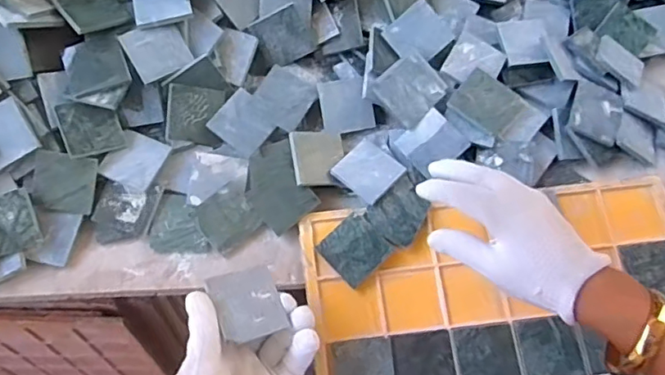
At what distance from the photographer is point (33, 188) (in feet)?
1.576

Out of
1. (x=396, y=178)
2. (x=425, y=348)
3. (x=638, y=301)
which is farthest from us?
(x=396, y=178)

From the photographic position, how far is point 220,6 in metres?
0.506

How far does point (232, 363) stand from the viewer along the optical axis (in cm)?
37.9

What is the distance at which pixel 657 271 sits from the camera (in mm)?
469

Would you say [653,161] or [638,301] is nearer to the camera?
[638,301]

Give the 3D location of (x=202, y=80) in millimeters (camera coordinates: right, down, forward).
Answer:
(-118, -97, 497)

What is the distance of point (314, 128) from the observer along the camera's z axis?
51.3 cm

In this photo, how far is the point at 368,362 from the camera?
17.02 inches

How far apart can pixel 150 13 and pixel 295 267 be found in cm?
25.9

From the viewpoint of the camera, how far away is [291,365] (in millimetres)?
390

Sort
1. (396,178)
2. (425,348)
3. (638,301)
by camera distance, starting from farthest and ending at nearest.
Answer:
(396,178) > (425,348) > (638,301)

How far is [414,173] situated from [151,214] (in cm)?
23.8

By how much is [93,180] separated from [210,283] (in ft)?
0.590

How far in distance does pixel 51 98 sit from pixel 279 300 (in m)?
0.276

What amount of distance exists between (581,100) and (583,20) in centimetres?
11.3

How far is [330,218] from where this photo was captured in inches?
19.10

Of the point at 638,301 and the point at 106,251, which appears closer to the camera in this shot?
the point at 638,301

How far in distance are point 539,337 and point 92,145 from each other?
1.351 feet

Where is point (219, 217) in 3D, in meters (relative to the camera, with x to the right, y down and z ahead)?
(-0.100, 0.026, 0.481)

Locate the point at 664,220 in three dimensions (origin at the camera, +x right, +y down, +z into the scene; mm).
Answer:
(295, 30, 488)

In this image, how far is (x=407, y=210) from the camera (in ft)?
1.565
